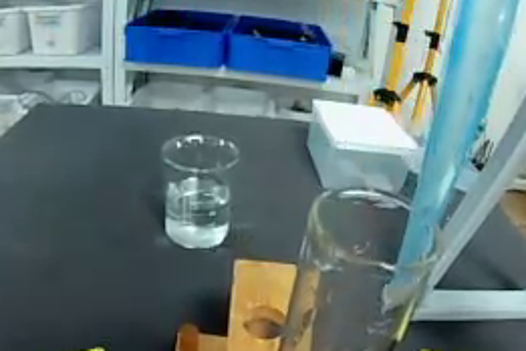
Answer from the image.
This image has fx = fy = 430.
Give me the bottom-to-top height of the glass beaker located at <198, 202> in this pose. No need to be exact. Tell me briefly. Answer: It stands 0.08 m high.
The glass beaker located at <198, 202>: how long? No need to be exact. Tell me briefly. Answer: Roughly 0.10 m at its longest.
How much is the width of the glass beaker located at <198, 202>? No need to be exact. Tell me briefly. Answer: I'd estimate 0.05 m.
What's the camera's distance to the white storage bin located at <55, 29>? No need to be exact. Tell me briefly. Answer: Close to 1.58 m.
